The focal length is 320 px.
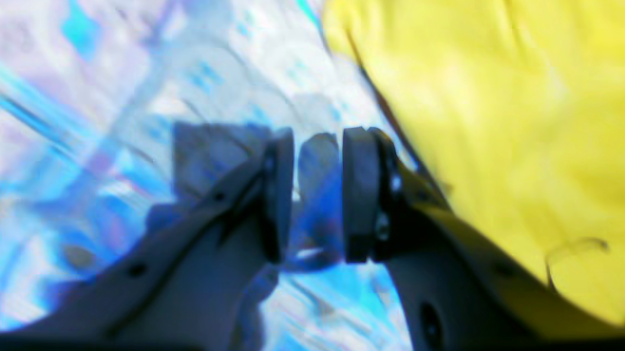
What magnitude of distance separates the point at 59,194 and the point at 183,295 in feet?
0.319

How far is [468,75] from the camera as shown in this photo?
145mm

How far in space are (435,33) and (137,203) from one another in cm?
14.8

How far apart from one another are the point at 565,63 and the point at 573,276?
0.369ft

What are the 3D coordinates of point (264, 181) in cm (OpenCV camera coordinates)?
(-1.3, 0.2, 9.3)

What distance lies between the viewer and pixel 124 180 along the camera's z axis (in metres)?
0.132

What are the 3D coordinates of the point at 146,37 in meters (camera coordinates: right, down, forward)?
(-0.063, -0.053, 0.125)

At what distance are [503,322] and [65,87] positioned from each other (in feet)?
0.503

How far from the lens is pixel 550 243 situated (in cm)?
16.0

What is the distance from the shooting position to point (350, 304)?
16.0cm

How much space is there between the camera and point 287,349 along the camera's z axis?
0.521 ft

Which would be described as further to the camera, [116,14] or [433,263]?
[116,14]

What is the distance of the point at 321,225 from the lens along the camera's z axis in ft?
0.492

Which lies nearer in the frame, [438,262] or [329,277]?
[438,262]

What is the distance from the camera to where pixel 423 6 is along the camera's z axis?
139 millimetres

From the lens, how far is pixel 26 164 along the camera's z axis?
125 millimetres

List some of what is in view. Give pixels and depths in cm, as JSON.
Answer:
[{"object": "shirt", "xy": [536, 130], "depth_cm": 15.5}]
